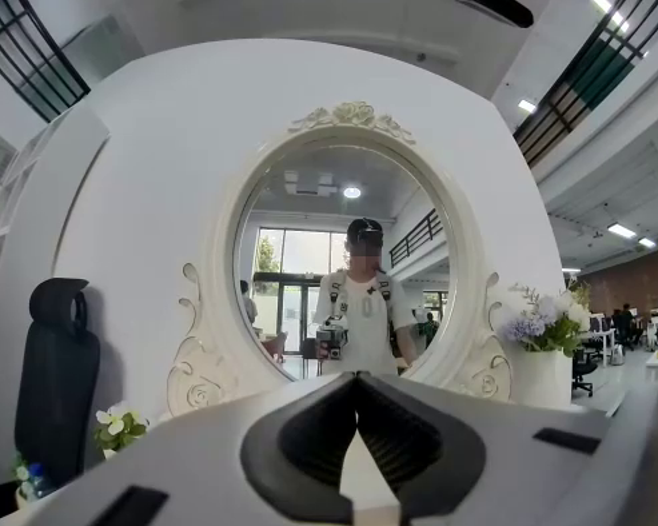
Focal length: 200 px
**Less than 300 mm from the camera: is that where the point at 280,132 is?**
No

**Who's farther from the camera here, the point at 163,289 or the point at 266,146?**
point at 266,146

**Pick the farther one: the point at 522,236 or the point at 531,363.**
point at 522,236

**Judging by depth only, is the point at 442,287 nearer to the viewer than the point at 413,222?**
Yes

